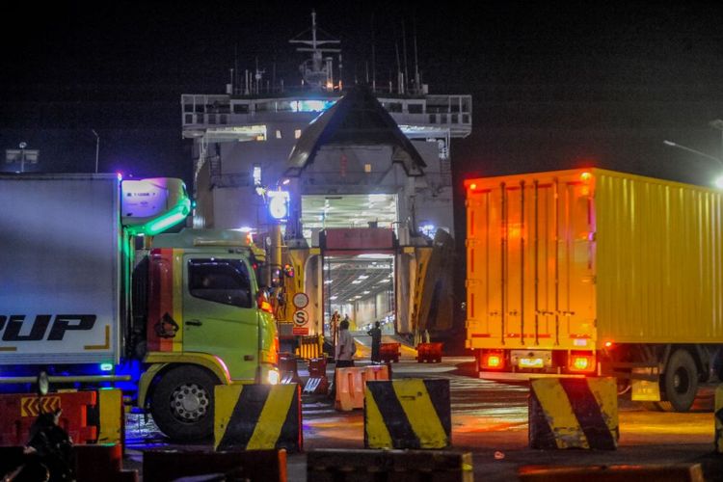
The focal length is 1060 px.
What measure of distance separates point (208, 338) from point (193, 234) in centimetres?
146

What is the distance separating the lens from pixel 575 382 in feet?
39.4

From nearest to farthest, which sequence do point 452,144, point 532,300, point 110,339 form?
point 110,339 < point 532,300 < point 452,144

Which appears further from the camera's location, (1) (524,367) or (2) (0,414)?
(1) (524,367)

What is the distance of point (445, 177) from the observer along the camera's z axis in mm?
52750

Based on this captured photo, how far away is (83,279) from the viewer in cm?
1327

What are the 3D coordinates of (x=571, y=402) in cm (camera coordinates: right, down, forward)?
(237, 183, 1195)

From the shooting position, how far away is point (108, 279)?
13.3 metres

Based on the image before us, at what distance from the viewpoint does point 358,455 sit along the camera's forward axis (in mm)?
7359

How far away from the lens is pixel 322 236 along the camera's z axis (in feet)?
129

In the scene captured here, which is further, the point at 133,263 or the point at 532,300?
the point at 532,300

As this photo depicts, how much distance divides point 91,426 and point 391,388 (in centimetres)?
333

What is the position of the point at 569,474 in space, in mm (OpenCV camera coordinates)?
(1322, 1487, 6723)

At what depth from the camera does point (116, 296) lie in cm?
1330

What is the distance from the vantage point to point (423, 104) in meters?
56.9

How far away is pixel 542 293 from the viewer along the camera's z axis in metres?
16.8

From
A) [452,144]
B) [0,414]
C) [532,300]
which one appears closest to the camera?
[0,414]

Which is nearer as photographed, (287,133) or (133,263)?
(133,263)

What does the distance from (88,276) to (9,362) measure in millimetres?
1416

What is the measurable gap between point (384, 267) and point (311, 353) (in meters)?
10.6

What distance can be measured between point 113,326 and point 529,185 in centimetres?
715

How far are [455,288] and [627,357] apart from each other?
29.6 metres

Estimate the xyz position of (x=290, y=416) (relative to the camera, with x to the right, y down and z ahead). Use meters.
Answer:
(-0.79, 1.95, 11.74)
